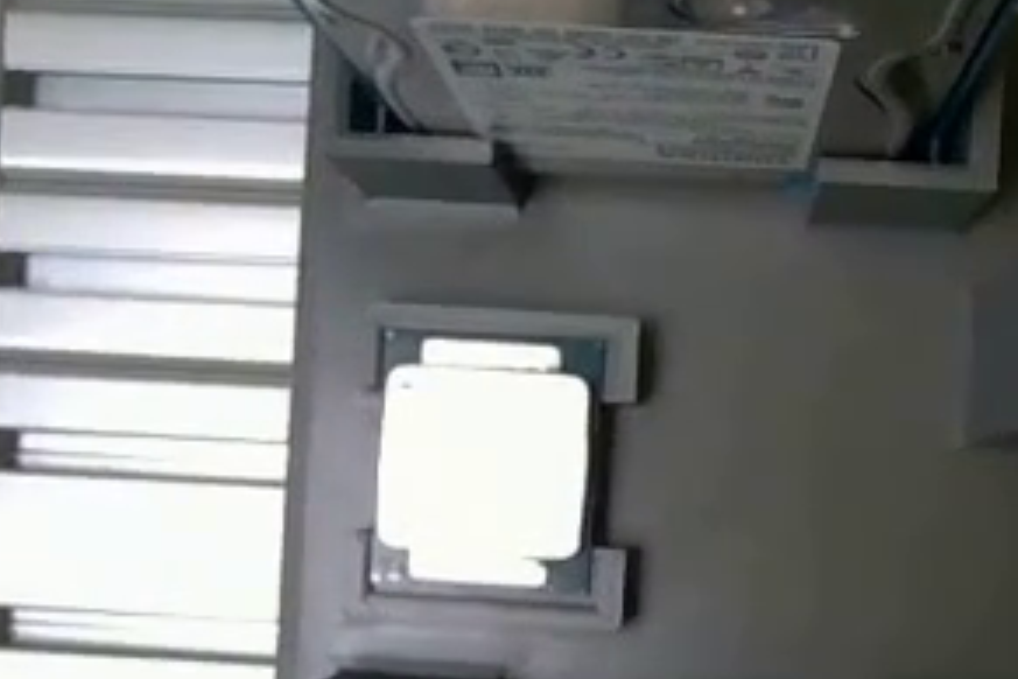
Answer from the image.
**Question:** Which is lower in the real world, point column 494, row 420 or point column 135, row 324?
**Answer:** Point column 135, row 324

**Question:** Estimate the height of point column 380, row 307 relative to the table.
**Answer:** ~1.8 cm

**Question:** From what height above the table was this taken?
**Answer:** ~30.1 cm

